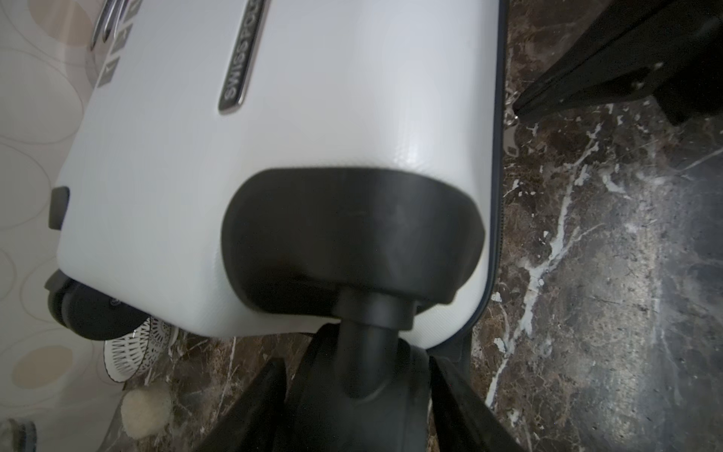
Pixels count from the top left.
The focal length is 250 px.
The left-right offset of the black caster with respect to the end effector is 197 millimeters to the left.
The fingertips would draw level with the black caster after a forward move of 78 millimeters.
